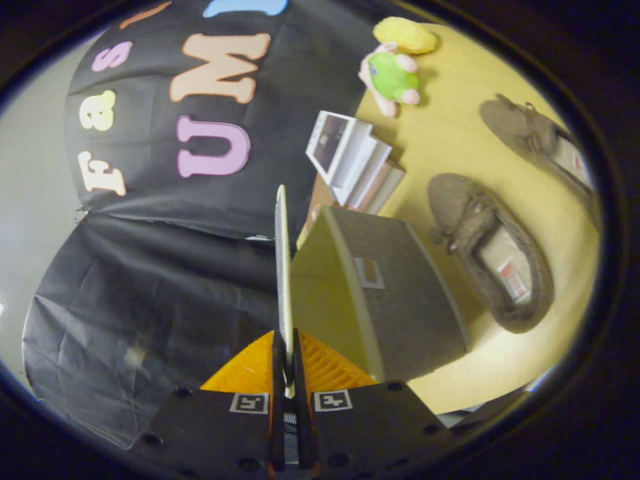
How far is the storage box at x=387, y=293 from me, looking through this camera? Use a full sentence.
The range from the camera to the storage box at x=387, y=293 is 20.9 cm.

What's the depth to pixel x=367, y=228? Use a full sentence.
The depth at pixel x=367, y=228 is 29.3 cm.

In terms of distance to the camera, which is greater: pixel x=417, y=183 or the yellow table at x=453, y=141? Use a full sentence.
Comparing the yellow table at x=453, y=141 and pixel x=417, y=183, the more distant object is pixel x=417, y=183.

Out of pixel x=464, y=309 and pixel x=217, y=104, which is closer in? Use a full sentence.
Pixel x=464, y=309 and pixel x=217, y=104 differ in depth, and the closer of them is pixel x=464, y=309.

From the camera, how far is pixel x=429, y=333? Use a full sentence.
In this image, the depth of pixel x=429, y=333 is roughly 18.9 cm.

